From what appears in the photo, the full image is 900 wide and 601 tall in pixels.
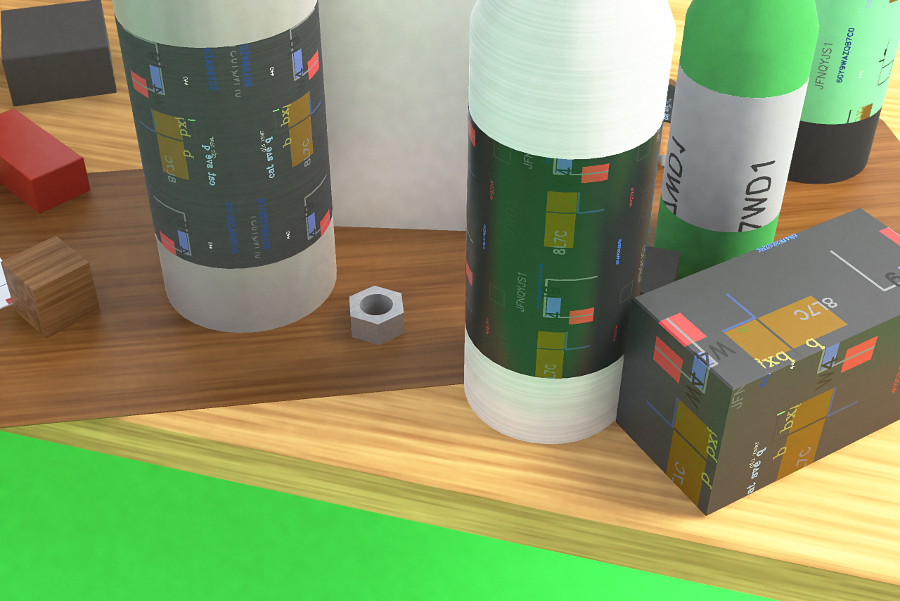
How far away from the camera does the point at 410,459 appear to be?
0.537 metres

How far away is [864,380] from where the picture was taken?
51.6cm

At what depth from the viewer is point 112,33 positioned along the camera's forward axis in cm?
84.0

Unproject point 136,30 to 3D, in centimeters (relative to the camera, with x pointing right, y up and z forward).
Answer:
(-13.0, 11.2, 50.8)

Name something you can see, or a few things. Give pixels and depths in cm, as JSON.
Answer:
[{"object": "block", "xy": [50, 286], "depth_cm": 58.3}, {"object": "nut", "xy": [376, 314], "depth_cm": 61.1}]

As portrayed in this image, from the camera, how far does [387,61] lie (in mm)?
602

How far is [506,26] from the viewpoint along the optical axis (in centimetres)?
43.1

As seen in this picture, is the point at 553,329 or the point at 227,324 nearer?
the point at 553,329

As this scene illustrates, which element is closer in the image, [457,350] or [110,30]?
[457,350]

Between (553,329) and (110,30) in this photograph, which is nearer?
(553,329)

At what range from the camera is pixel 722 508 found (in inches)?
20.33

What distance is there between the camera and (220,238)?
56.4 centimetres

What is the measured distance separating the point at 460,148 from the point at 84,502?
2.784 feet

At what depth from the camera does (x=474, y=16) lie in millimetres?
450

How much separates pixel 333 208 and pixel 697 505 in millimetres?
260

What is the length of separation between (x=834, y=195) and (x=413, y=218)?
0.240 metres

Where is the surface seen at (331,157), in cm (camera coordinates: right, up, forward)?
(-6.2, 7.5, 64.0)

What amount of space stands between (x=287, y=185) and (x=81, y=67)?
27.2cm
